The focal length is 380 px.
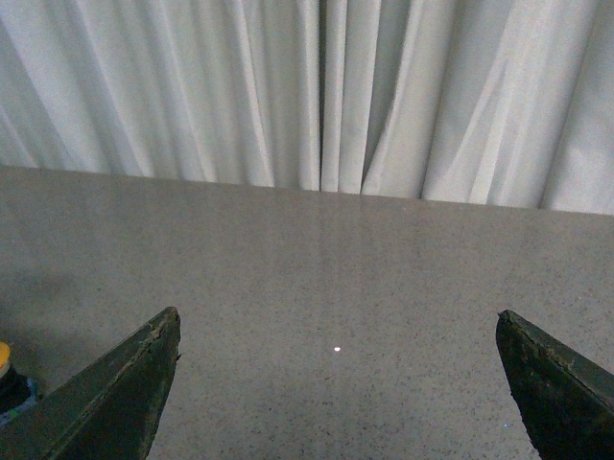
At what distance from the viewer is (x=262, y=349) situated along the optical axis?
38.5 cm

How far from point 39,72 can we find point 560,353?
87.4 centimetres

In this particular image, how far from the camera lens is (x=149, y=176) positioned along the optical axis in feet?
2.57

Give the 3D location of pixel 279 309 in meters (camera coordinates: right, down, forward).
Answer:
(-0.031, 0.085, 0.434)

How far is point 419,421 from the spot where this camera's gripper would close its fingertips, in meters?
0.27

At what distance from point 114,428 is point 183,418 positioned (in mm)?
287

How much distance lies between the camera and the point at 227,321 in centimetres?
41.9

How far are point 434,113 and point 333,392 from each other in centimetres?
42.9

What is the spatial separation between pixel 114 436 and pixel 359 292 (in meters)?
0.40

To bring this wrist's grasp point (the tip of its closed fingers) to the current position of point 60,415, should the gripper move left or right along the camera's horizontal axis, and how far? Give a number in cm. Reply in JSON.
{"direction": "left", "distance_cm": 4.9}

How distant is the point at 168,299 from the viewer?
0.45 metres

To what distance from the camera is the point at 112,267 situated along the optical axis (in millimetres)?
509

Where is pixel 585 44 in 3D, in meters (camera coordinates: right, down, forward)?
(0.353, -0.241, 0.480)

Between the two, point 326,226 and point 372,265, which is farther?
point 326,226

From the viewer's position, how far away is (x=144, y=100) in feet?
2.31

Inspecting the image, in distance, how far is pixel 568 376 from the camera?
2.92 inches

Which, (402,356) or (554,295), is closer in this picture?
(402,356)

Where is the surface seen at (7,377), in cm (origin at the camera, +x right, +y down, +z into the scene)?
(-24.4, 11.6, 30.8)

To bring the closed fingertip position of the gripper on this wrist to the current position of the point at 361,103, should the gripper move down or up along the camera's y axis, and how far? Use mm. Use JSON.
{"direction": "up", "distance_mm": 215}

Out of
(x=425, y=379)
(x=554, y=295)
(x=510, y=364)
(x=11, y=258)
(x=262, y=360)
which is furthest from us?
(x=11, y=258)

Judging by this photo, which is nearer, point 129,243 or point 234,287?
point 234,287

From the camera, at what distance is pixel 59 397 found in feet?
0.22

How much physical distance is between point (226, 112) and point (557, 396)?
2.189 feet

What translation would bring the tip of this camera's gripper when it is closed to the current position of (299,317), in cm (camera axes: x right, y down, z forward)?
(-1.6, 6.9, 32.1)

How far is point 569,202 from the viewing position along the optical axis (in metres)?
0.58

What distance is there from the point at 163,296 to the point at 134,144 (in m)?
0.41

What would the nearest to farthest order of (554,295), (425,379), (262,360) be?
(425,379) → (262,360) → (554,295)
